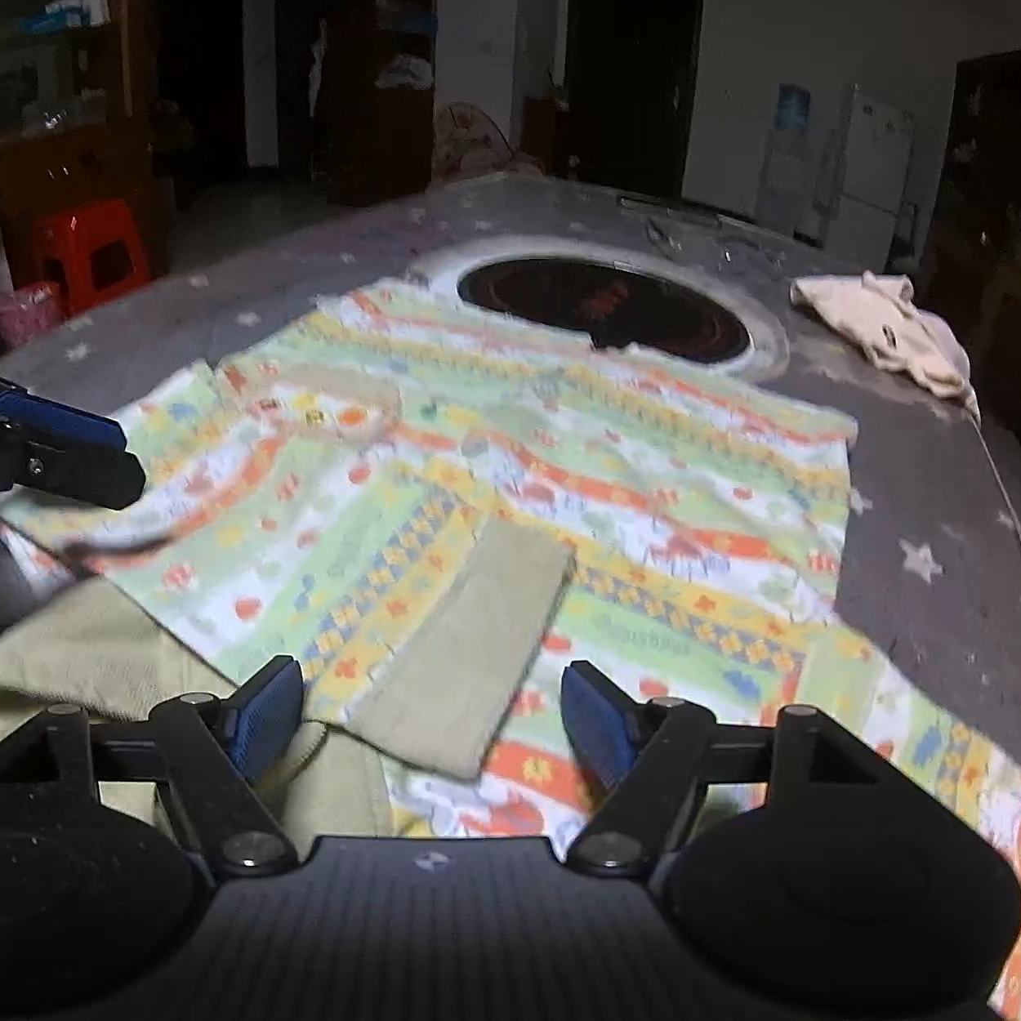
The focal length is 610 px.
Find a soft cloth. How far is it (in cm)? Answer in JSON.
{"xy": [438, 706], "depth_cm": 16.2}
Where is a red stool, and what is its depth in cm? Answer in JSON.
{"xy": [84, 248], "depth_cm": 160.6}
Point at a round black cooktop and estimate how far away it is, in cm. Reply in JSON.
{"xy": [624, 307], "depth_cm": 45.0}
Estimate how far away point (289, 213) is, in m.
3.428
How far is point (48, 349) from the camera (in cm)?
37.2
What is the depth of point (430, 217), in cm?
64.6
